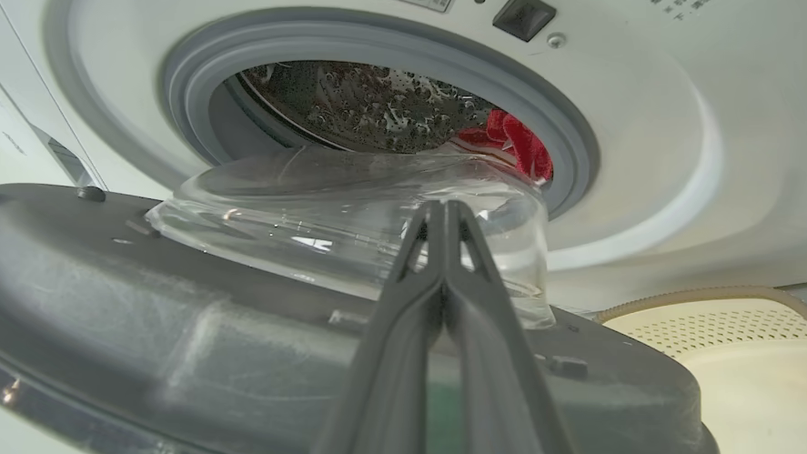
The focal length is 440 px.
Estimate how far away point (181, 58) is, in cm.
26.1
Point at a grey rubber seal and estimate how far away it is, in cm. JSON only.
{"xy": [209, 65], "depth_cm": 26.1}
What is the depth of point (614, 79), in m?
0.206
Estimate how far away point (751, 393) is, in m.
0.407
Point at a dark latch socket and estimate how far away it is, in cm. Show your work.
Location: (523, 14)
Endpoints: (504, 6), (543, 27)
Size in pixels = √((543 − 504)² + (27 − 6)²) = 44 px
Physical size ≈ 1.9 cm
Distance from the camera = focal length × physical size ÷ size in pixels = 440 × 1.9 ÷ 44 = 19.0 cm
